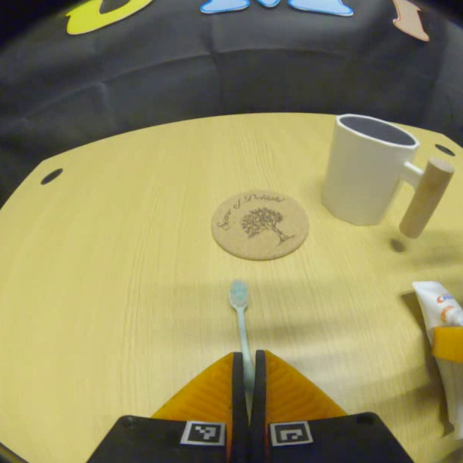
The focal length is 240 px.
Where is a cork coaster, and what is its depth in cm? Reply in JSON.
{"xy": [260, 223], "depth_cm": 23.6}
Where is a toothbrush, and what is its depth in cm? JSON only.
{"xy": [237, 290], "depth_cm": 18.9}
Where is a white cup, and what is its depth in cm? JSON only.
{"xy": [371, 147], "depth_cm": 16.2}
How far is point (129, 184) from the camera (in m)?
0.29
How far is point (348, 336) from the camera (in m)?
0.17
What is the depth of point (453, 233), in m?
0.23
